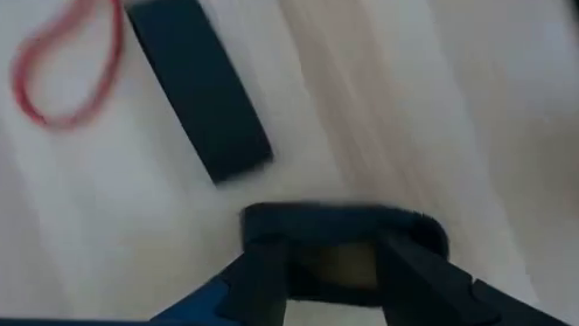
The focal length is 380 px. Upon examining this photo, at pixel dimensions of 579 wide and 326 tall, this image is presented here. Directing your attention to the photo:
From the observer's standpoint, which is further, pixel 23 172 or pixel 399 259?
pixel 23 172

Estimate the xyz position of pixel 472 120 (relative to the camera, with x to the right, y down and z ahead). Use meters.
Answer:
(0.059, -0.014, 0.123)

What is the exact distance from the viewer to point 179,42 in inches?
4.14

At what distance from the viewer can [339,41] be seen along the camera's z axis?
123mm

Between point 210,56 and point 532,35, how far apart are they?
4.14 inches

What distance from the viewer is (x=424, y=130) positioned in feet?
0.401

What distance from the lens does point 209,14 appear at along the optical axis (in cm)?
12.2

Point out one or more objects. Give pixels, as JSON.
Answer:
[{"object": "wide dark band", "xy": [341, 226]}]

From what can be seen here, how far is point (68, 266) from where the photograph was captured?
0.373 feet

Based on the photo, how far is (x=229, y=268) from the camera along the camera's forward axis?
0.077 meters

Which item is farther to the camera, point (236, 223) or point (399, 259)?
point (236, 223)

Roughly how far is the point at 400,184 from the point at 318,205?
27 mm

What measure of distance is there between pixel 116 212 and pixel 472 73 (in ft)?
0.400

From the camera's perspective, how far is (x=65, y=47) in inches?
4.68

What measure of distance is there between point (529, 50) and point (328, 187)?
8.1 cm

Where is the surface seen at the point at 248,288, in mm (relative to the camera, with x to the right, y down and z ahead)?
(-8, 23, 68)

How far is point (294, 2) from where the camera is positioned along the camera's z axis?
123 mm
